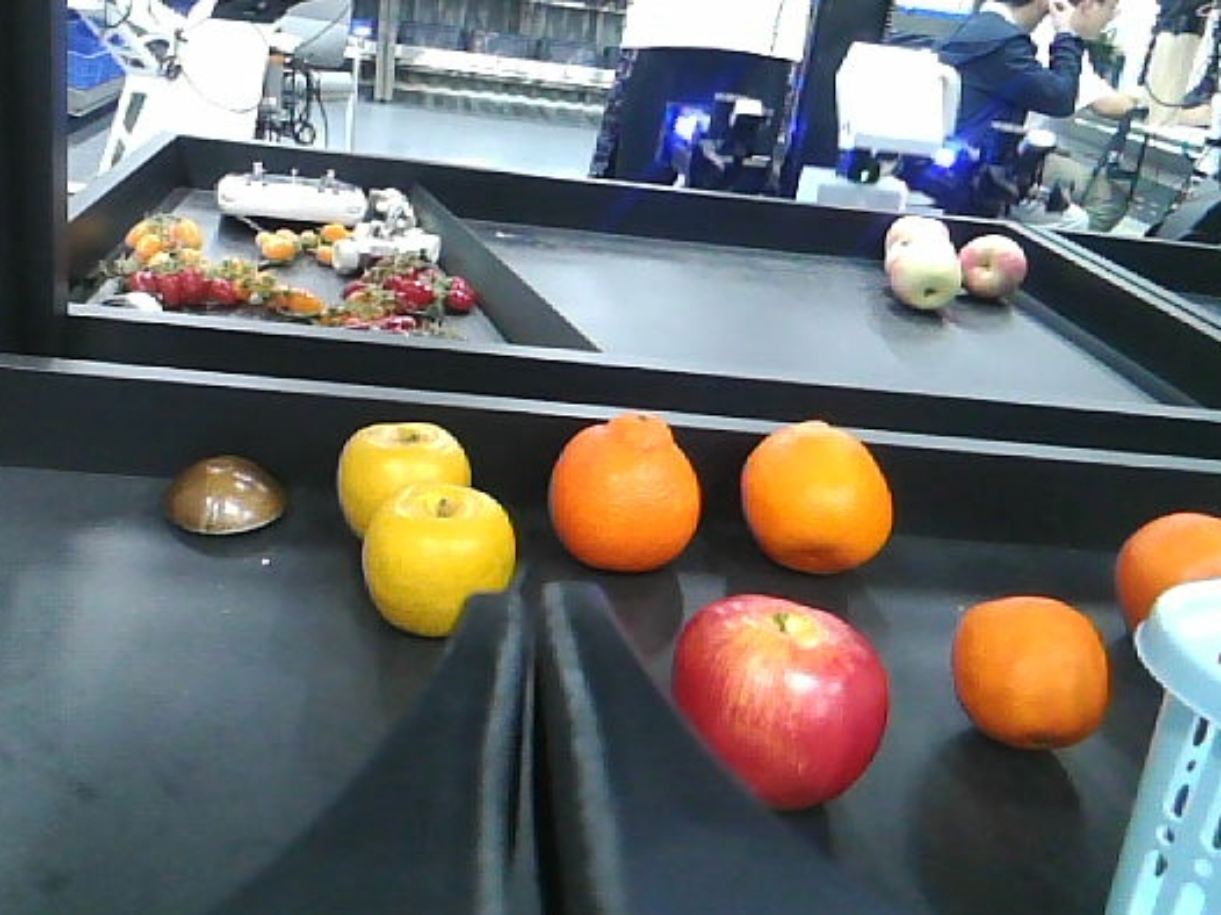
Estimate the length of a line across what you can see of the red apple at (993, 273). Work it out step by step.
True span ≈ 7.8 cm
Opposite edges: (993, 235), (993, 298)
Span in the image = 298 - 235 = 63 px
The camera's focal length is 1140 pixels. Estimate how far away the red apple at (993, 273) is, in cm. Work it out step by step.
Depth = focal length * true span / span in the image = 1140 * 7.8 / 63 = 141.1 cm
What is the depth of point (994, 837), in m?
0.532
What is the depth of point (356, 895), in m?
0.066
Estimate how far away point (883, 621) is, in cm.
70.6
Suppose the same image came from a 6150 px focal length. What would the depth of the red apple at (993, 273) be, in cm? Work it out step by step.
Depth = focal length * true span / span in the image = 6150 * 7.8 / 63 = 761.4 cm
